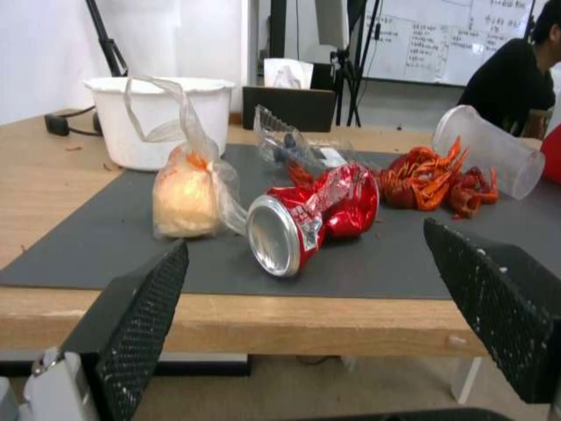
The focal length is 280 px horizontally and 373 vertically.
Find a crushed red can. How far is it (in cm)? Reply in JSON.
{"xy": [291, 220], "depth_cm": 21.6}
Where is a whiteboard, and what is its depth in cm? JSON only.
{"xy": [435, 41], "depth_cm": 237.3}
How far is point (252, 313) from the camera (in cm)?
21.4
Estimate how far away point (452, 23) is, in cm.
233.0
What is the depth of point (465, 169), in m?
0.465
